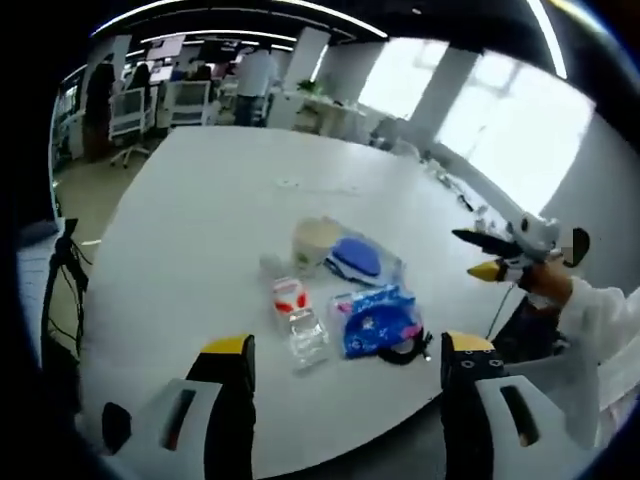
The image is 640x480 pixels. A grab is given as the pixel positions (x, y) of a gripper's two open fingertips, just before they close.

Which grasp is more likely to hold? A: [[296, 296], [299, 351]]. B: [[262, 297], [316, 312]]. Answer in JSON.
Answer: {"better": "B", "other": "finger_hits_object"}

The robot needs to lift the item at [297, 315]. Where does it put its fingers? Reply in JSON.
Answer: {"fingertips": [[273, 334], [318, 308]]}

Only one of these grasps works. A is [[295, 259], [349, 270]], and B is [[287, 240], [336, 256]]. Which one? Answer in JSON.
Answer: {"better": "B", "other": "slips"}

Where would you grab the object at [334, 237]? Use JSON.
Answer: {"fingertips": [[287, 237], [337, 255]]}

